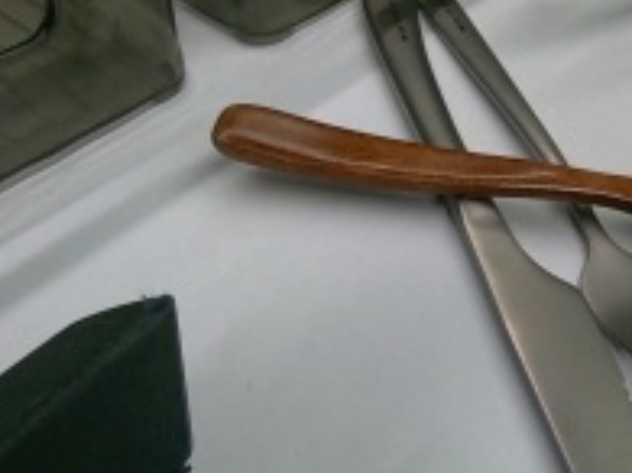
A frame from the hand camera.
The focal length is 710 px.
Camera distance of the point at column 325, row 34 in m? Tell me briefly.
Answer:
About 0.237 m.
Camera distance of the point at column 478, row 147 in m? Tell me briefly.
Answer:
About 0.197 m.
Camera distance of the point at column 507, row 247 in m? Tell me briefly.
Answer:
About 0.166 m.
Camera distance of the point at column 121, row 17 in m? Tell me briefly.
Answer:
About 0.191 m.
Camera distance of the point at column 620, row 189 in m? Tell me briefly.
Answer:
About 0.162 m.
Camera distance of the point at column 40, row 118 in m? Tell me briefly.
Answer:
About 0.190 m.
